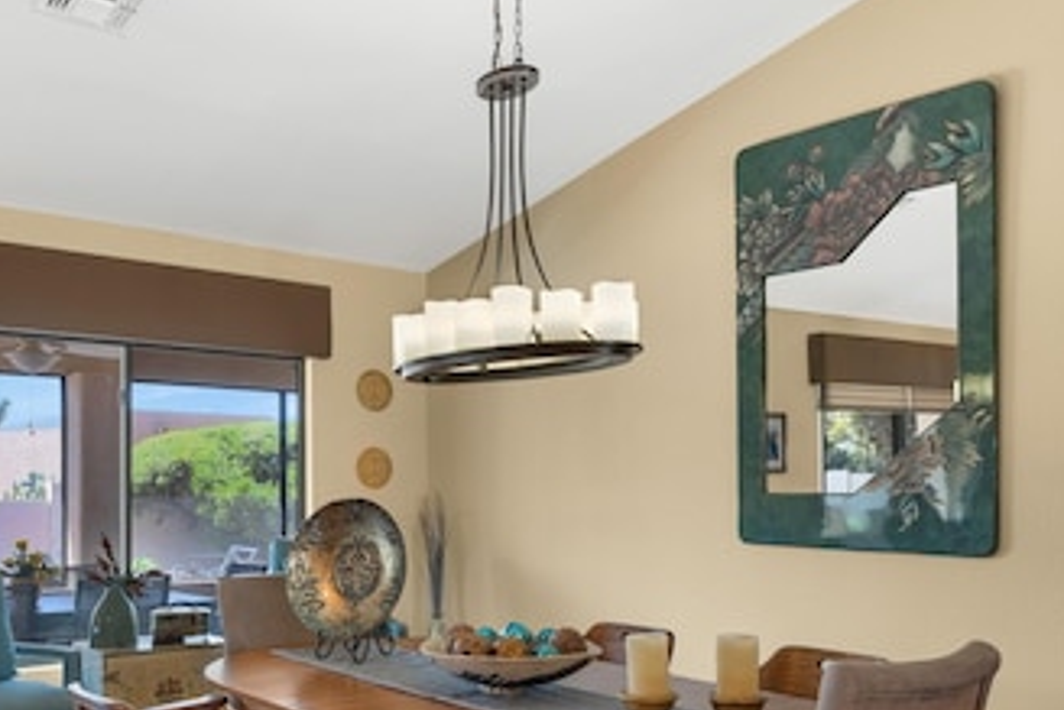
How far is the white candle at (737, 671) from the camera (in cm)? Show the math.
Edges: (738, 633), (737, 702)
Actual size ≈ 13.9 cm
Size in pixels = √((738 - 737)² + (702 - 633)²) = 69 px
Focal length ≈ 1090 px
Depth = focal length × actual size / size in pixels = 1090 × 13.9 / 69 = 219.6 cm
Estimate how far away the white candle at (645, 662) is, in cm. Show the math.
Edges: (646, 631), (648, 700)
Actual size ≈ 14.2 cm
Size in pixels = √((648 - 646)² + (700 - 631)²) = 69 px
Depth = focal length × actual size / size in pixels = 1090 × 14.2 / 69 = 224.3 cm
